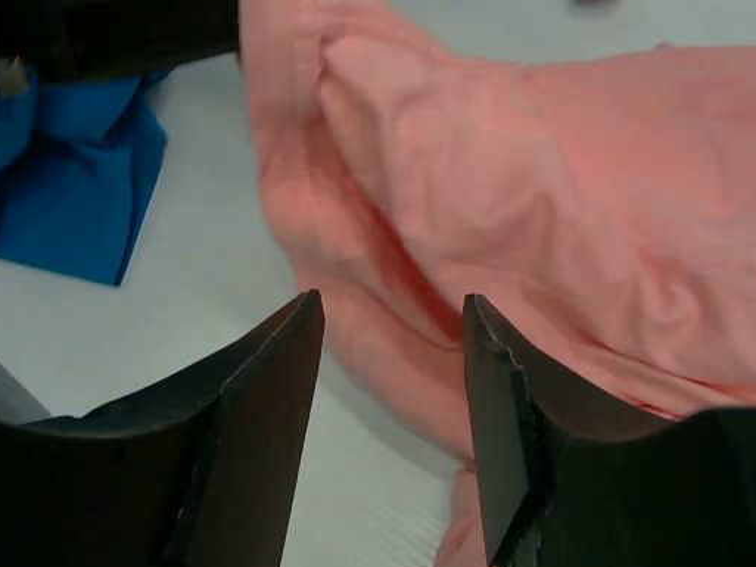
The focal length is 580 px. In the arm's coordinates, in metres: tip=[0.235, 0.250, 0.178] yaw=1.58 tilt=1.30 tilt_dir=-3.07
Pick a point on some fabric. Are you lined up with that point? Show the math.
Fabric: pixel (59, 162)
Going straight down, the gripper lands at: (471, 397)
Offset right in the image ≈ -0.275 m
Offset up in the image ≈ 0.158 m
Image right, in the arm's axes = (cos(yaw), sin(yaw)) = (cos(1.58), sin(1.58)) = (-0.009, 1.000)
Image up, in the arm's axes = (-sin(yaw), cos(yaw)) = (-1.000, -0.009)
Move = offset right * image right + offset up * image up = -0.275 * (-0.009, 1.000) + 0.158 * (-1.000, -0.009) = (-0.156, -0.276) m
Target = tip + move = (0.235, 0.250) + (-0.156, -0.276) = (0.079, -0.026) m
Length of the move = sqrt((-0.156)^2 + (-0.276)^2) = 0.317 m
Lined up (within 0.02 m)? 0.317 >= 0.02, so no
